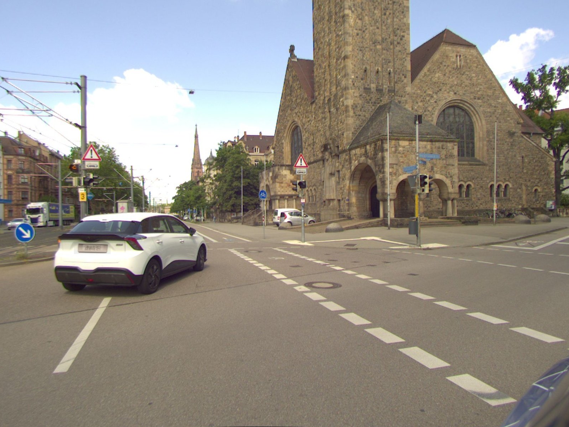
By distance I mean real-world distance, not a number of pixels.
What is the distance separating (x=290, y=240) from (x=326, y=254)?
264 inches

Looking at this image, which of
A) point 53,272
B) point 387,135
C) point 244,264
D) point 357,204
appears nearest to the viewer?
point 53,272

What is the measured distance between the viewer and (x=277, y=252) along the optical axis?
1348cm

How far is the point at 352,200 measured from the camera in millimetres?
32538

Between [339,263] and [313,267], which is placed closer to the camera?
[313,267]

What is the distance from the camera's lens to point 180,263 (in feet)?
25.5

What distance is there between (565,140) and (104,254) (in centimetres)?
7140

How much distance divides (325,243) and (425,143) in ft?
50.7

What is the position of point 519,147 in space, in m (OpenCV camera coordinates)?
(26.25, -7.14, 41.35)

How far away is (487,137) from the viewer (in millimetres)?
39953

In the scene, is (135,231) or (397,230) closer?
(135,231)

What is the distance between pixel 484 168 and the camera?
3972 centimetres

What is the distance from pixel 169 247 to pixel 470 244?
1414cm

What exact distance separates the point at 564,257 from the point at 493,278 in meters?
5.41

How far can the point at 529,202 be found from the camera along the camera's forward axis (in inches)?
1705

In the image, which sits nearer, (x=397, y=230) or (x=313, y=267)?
(x=313, y=267)

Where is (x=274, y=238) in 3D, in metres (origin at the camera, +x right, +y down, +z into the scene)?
(-0.63, 1.44, 20.95)

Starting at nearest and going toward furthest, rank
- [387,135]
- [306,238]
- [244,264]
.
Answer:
[244,264]
[306,238]
[387,135]

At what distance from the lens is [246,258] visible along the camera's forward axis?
11643 millimetres

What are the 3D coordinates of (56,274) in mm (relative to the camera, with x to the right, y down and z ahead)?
(-3975, 1029, 5920)

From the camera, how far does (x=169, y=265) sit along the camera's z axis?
7229 mm

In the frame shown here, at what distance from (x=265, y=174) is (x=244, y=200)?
9.65 metres

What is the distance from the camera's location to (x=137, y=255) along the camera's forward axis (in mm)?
6054
